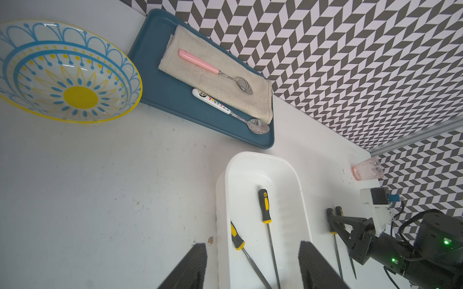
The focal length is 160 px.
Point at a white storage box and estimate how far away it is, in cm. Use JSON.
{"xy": [254, 171], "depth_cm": 34.7}
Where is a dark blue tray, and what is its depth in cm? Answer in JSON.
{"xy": [167, 94], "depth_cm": 29.9}
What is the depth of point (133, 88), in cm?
22.6
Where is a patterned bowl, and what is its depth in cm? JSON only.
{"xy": [70, 78], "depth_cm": 21.9}
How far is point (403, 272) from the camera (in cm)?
28.4
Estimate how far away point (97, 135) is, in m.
0.23
